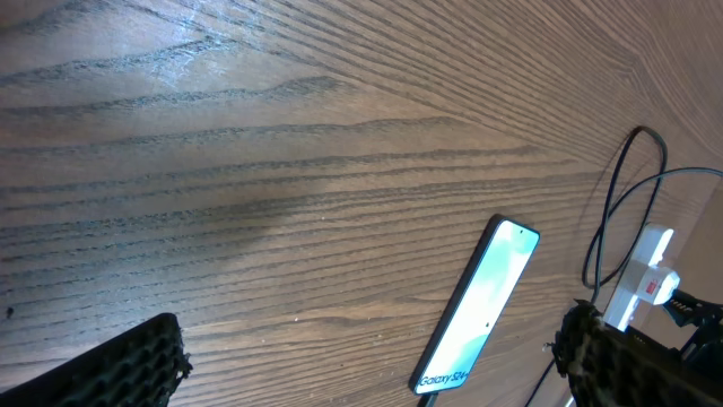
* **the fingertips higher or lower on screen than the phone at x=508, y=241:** lower
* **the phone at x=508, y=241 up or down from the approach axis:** down
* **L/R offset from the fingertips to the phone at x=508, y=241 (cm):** right 11.3
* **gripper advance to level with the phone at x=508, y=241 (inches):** 6.7
